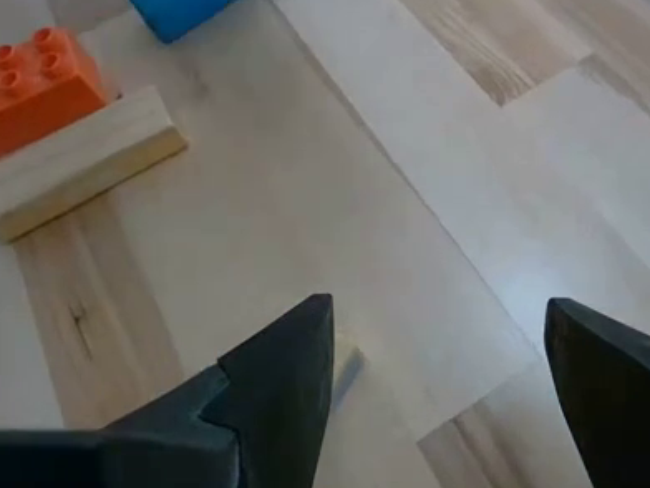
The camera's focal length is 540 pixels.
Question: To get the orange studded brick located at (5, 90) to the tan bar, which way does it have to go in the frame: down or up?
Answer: down

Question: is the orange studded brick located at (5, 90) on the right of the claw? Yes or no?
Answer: No

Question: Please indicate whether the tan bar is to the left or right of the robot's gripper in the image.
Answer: left

